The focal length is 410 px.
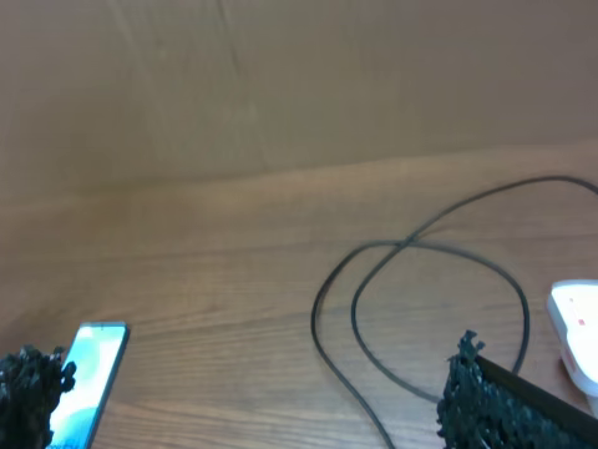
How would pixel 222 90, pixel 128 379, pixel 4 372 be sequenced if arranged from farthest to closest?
pixel 222 90, pixel 128 379, pixel 4 372

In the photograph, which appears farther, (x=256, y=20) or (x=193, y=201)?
(x=193, y=201)

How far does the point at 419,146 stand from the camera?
0.62m

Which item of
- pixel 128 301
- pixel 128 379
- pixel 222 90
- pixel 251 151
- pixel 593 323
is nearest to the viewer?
pixel 593 323

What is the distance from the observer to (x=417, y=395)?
394 millimetres

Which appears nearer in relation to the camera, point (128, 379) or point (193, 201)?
point (128, 379)

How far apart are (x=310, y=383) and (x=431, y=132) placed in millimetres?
388

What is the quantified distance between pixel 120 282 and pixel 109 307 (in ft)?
0.14

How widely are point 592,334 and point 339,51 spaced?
15.70 inches

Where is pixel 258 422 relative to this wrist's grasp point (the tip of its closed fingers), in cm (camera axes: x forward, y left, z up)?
(30.4, 3.0, -16.2)

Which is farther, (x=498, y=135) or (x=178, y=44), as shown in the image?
(x=498, y=135)

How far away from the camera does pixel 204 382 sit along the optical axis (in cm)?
43.6

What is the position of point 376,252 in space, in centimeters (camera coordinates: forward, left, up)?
(51.7, -9.5, -3.5)

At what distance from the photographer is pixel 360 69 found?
1.762ft

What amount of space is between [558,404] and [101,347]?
0.51 metres

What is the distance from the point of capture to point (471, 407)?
0.09m

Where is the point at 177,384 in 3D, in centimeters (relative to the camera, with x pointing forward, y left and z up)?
(43.9, 13.6, -17.9)

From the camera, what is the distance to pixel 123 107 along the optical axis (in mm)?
596

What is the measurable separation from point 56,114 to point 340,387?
58.5 cm

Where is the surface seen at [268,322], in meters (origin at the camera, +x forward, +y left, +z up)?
(0.475, 0.037, -0.115)

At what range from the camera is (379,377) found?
16.19 inches

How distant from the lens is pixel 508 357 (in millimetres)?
406

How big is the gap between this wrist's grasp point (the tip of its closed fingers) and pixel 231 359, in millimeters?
380

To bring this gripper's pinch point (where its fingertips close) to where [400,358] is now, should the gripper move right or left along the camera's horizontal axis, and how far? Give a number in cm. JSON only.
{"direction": "right", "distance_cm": 11.2}

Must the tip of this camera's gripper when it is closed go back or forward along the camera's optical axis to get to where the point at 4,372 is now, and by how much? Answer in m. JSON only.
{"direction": "back", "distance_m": 0.024}

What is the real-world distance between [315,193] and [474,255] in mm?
229

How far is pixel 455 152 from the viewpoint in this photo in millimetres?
617
